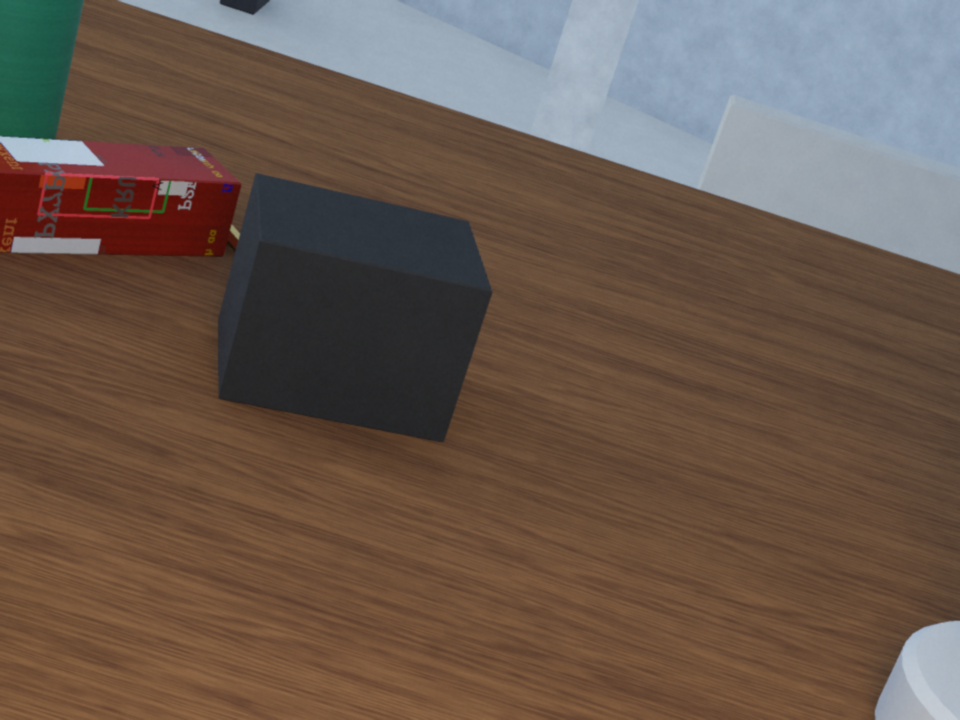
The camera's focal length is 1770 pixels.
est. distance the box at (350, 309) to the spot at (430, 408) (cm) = 6
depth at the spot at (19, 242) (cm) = 82
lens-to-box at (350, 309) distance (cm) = 74
